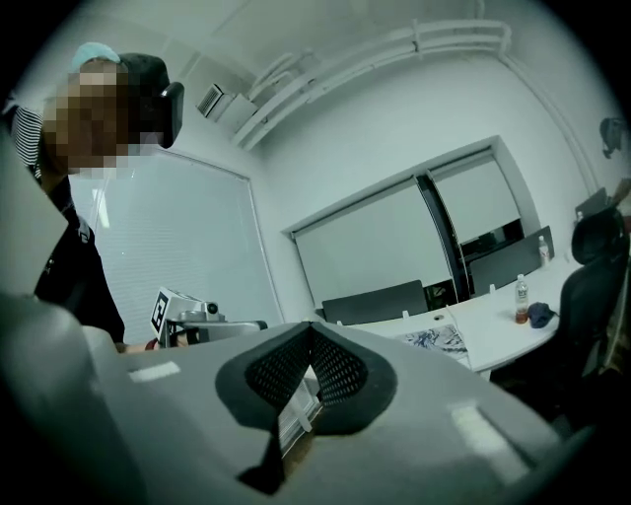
Q1. Which has the larger distance to the camera, pixel (x=227, y=235) or pixel (x=310, y=303)?
A1. pixel (x=310, y=303)

Q2. Tell which is farther away: pixel (x=222, y=300) or pixel (x=233, y=145).
A2. pixel (x=233, y=145)

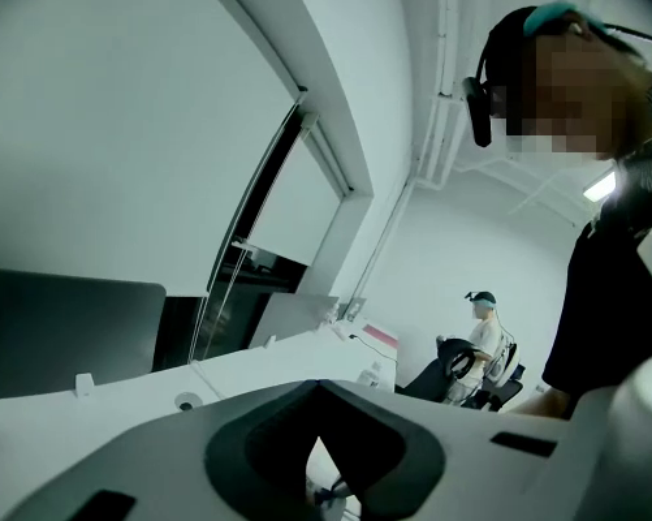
Q3. Which has the larger distance to the camera, pixel (x=376, y=276) or pixel (x=320, y=250)?
A3. pixel (x=376, y=276)

Q4. Tell which is farther away: pixel (x=246, y=106) or pixel (x=474, y=155).
A4. pixel (x=474, y=155)

